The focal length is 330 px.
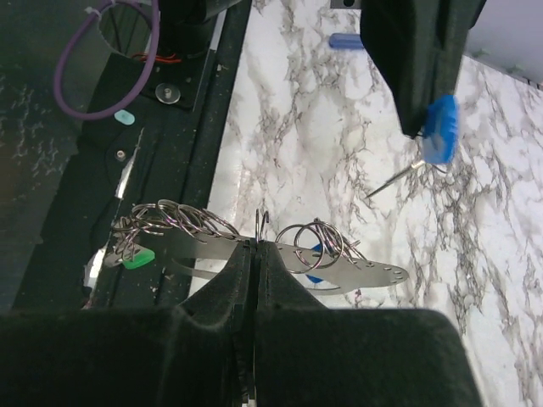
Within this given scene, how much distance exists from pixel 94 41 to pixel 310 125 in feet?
0.97

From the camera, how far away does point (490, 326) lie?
480 millimetres

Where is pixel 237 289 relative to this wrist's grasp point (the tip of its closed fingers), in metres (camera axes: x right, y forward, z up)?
(-0.004, -0.061, -0.003)

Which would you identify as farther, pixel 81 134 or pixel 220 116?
pixel 220 116

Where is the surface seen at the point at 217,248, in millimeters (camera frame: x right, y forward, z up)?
(-26, 153, -20)

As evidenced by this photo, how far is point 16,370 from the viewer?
3.0cm

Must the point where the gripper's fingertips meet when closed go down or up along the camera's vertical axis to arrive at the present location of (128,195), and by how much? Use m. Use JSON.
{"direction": "up", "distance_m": 0.031}

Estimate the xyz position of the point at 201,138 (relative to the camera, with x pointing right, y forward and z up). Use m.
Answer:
(-0.095, 0.436, 0.088)

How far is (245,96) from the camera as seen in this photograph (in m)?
0.46

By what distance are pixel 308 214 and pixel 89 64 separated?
325mm

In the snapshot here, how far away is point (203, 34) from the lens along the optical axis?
1.361 ft

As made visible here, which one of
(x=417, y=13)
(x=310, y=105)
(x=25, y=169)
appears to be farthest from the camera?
(x=310, y=105)

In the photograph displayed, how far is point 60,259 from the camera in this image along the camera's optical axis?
32.6 cm

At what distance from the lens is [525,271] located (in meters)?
0.54

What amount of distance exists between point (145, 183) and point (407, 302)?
1.206 ft

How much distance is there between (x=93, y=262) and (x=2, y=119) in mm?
182

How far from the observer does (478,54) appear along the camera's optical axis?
725 millimetres

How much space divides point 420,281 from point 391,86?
0.38m

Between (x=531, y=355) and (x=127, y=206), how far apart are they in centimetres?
60.0

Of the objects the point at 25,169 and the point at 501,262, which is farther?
the point at 501,262

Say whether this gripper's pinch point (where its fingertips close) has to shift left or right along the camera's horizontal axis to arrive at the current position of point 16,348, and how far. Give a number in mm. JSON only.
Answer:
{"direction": "left", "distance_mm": 18}

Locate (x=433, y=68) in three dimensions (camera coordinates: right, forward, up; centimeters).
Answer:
(6.3, 13.1, 5.5)

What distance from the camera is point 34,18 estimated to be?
0.39 m

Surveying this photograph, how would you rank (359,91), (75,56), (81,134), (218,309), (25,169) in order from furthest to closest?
(359,91) > (75,56) > (81,134) > (25,169) > (218,309)

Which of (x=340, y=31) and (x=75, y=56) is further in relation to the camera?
(x=340, y=31)

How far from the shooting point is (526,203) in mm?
593

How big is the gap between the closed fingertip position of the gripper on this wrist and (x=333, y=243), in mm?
40
